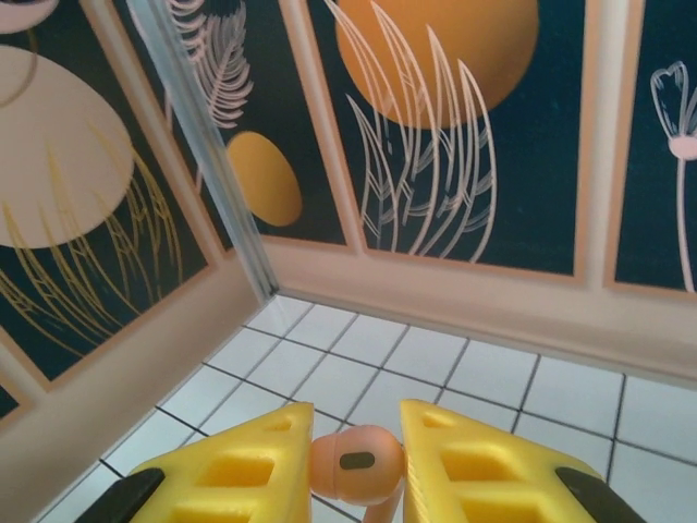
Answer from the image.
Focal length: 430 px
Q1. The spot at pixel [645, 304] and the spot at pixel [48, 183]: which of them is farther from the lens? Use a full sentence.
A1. Measured from the camera, the farther of the spot at pixel [645, 304] and the spot at pixel [48, 183] is the spot at pixel [48, 183].

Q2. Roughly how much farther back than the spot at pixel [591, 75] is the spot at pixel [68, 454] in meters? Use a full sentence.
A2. The extra depth of the spot at pixel [68, 454] over the spot at pixel [591, 75] is 0.234 metres.

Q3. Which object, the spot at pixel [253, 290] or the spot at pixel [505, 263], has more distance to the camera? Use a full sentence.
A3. When the spot at pixel [253, 290] and the spot at pixel [505, 263] are compared by camera distance, the farther is the spot at pixel [253, 290].

